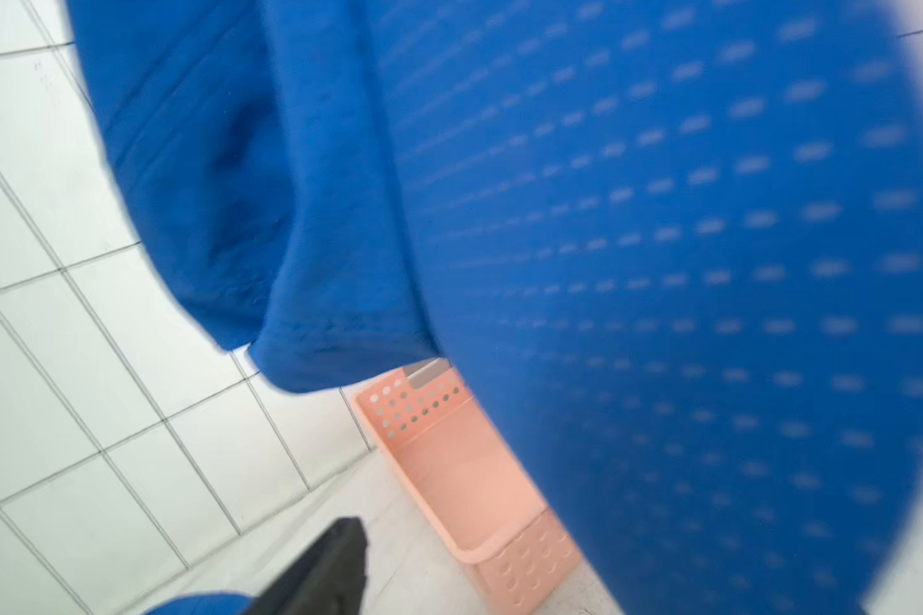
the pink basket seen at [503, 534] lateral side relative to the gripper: left
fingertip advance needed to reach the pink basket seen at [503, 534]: 4.3 inches
